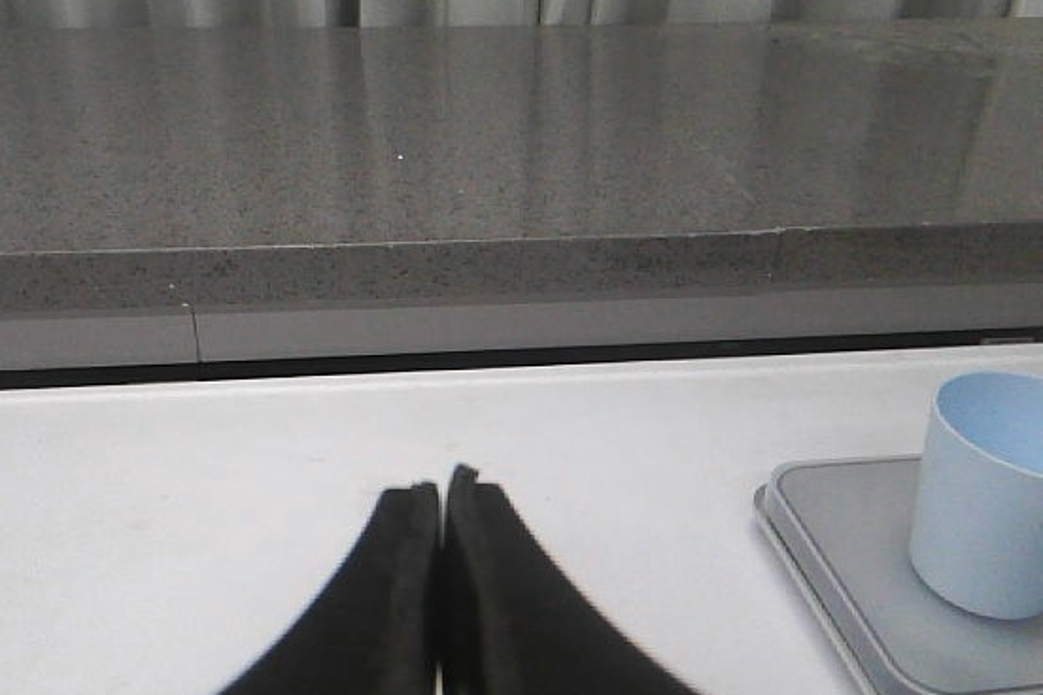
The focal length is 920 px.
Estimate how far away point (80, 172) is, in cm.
67.2
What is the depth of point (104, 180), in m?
0.66
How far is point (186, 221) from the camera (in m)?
0.60
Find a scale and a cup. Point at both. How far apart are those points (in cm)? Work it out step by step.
Scale: at (949, 677), depth ≈ 36.3 cm
Cup: at (977, 516), depth ≈ 36.4 cm
Offset across the image ≈ 6.3 cm
Depth offset = 36.4 - 36.3 = 0.1 cm
Total distance = sqrt(offset across the image^2 + depth offset^2) = sqrt(6.3^2 + 0.1^2) = 6.3 cm
